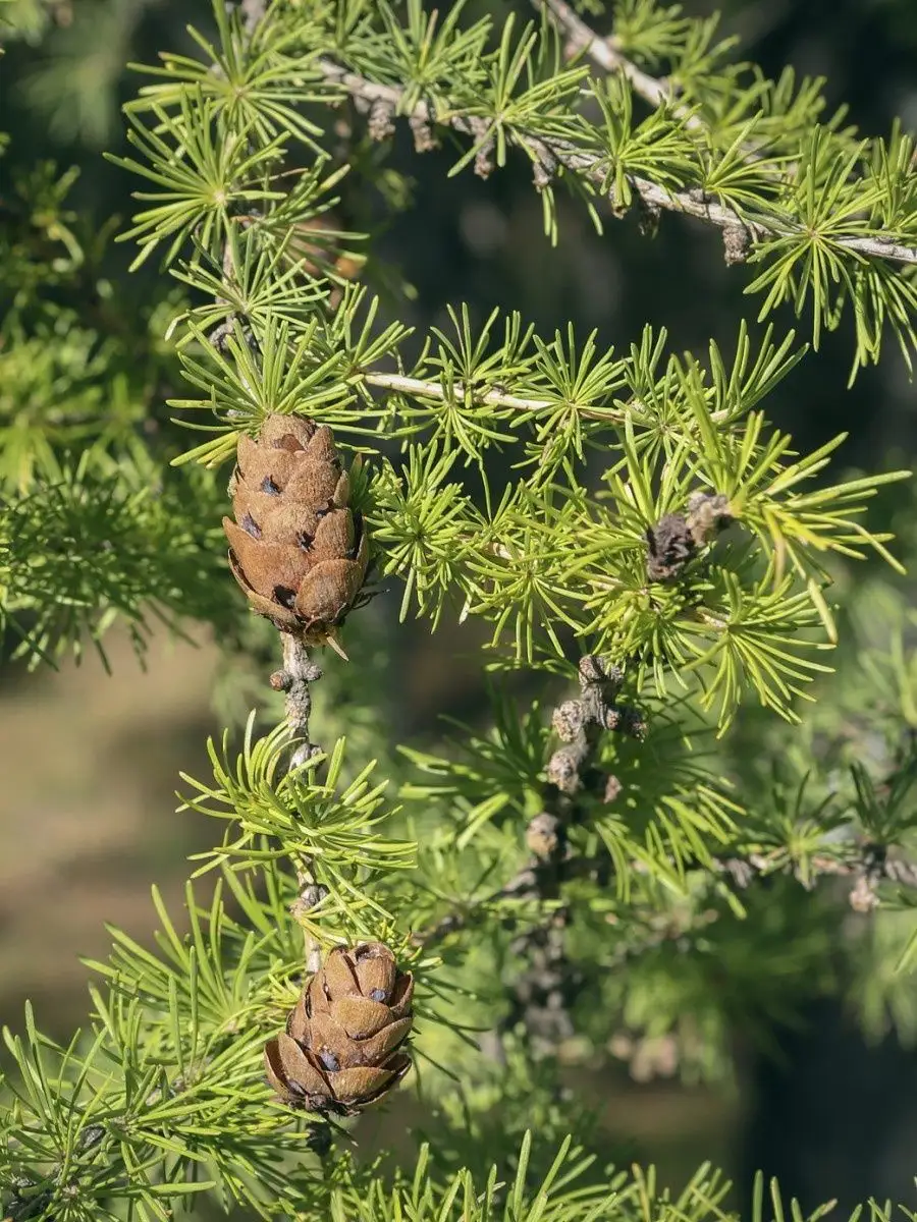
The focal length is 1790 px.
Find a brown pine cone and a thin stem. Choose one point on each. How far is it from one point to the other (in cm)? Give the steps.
Brown pine cone: at (295, 530), depth ≈ 23.5 cm
Thin stem: at (495, 397), depth ≈ 25.6 cm
Difference in the image plane ≈ 3.3 cm
Depth difference = 25.6 - 23.5 = 2.1 cm
Straight-line distance = sqrt(difference in the image plane^2 + depth difference^2) = sqrt(3.3^2 + 2.1^2) = 3.9 cm
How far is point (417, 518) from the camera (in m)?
0.25
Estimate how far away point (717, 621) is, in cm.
24.4
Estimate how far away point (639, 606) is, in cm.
24.1
